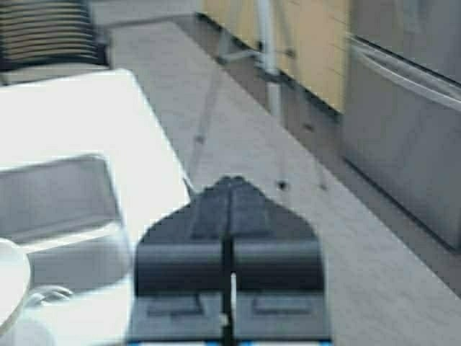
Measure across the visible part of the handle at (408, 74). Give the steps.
True size ≈ 8.3 cm
Edges: (402, 86), (412, 67)
Apparent size = √((412 - 402)² + (86 - 67)²) = 21 px
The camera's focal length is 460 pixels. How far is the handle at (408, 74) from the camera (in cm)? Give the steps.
Distance from the camera = focal length × true size / apparent size = 460 × 8.3 / 21 = 181.8 cm
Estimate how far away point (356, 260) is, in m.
1.819
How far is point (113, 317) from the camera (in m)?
0.635
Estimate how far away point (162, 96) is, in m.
2.908
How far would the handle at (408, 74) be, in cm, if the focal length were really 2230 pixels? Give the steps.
Distance from the camera = focal length × true size / apparent size = 2230 × 8.3 / 21 = 881.4 cm
